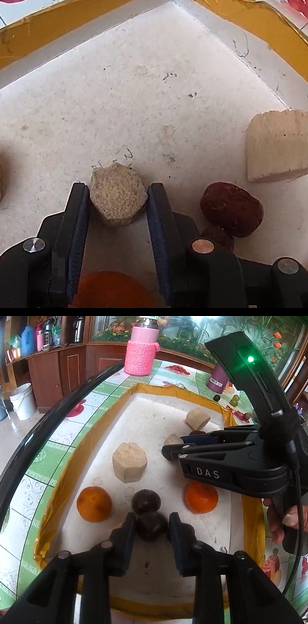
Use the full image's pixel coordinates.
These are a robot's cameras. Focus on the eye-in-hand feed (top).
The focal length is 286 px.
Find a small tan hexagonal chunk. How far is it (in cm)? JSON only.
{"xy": [118, 196], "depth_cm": 11.1}
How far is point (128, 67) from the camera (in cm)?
16.0
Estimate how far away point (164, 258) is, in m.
0.08
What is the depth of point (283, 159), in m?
0.10
